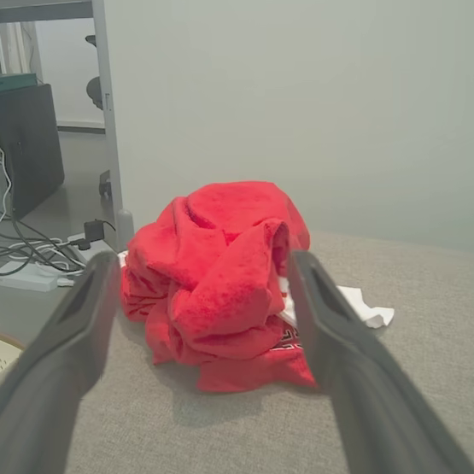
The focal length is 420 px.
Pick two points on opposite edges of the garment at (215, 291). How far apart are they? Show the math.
True size: about 16.8 cm
Endpoints: (212, 184), (218, 392)
Apparent size = sqrt((218 - 212)^2 + (392 - 184)^2) = 208 px
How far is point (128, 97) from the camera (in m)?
0.880
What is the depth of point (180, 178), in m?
0.904
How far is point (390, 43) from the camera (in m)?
0.675
